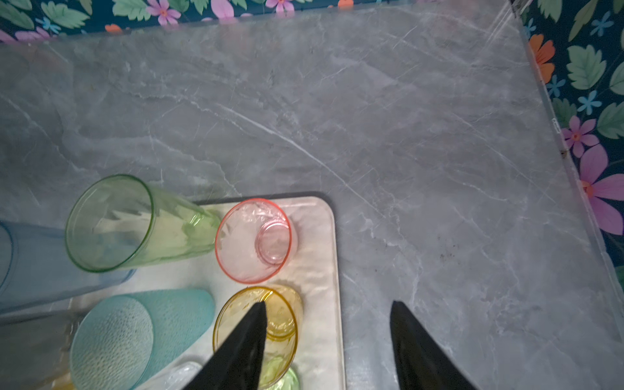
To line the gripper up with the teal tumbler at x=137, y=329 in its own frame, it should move 6.6in left and 4.2in down.
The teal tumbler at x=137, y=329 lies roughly 8.2in from the fingertips.
